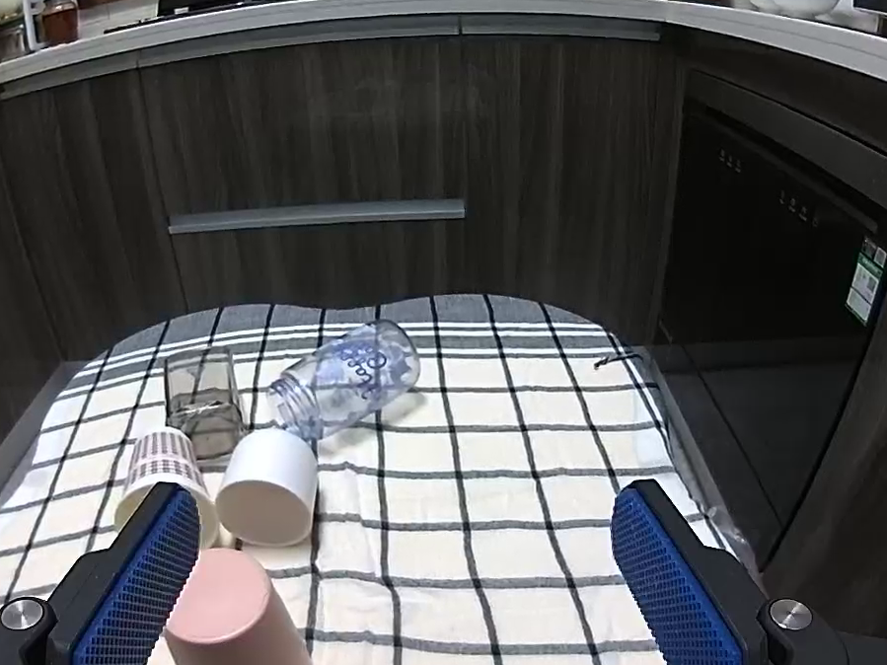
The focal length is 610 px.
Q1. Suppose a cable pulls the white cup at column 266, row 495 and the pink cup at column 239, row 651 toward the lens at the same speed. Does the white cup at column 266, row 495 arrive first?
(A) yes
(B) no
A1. (B) no

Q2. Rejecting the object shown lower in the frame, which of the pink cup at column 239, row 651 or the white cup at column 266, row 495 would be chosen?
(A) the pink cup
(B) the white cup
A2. (B) the white cup

